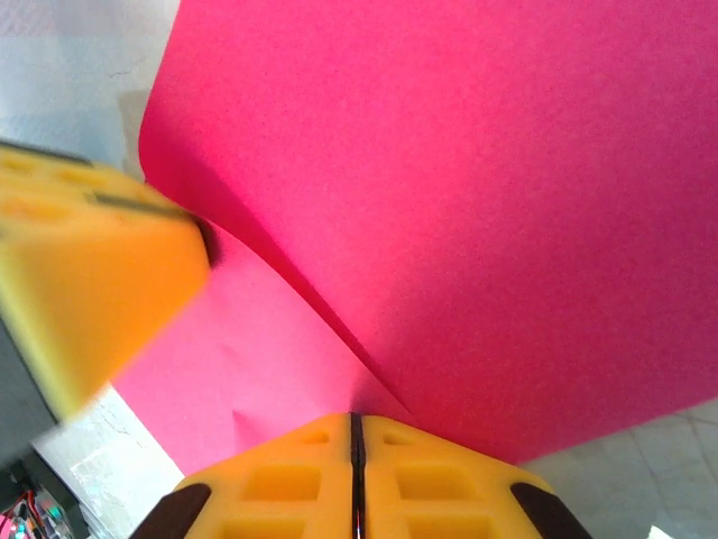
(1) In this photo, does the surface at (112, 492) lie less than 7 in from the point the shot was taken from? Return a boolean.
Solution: False
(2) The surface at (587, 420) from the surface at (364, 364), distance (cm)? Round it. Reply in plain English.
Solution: Measured point to point, the surface at (587, 420) and the surface at (364, 364) are 4 cm apart.
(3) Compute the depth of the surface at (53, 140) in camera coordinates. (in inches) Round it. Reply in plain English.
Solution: The surface at (53, 140) lies at roughly 5 in from the camera.
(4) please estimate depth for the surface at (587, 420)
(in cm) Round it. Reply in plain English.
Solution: Looking through the camera, the surface at (587, 420) is about 6 cm away.
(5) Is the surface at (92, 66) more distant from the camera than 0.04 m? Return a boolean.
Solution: True
